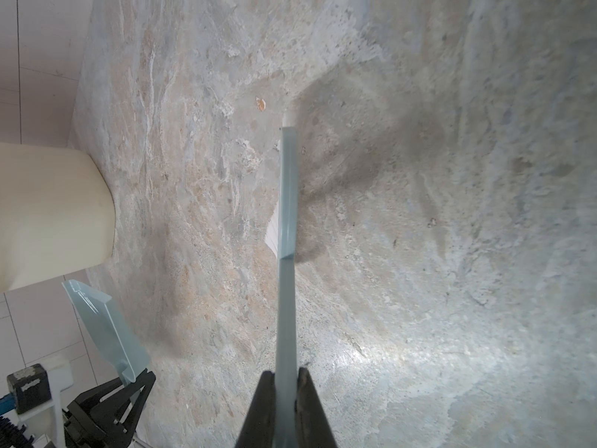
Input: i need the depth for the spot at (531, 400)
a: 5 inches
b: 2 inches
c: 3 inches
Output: a
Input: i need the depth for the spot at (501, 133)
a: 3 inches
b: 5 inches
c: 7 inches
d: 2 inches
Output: b
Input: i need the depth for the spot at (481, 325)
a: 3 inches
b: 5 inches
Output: b
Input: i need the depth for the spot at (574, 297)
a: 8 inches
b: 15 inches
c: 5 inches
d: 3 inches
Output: c
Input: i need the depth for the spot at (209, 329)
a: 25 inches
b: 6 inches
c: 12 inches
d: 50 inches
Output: c
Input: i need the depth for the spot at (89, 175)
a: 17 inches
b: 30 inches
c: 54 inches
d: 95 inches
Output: a
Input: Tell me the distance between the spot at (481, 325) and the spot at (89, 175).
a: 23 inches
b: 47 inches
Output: a
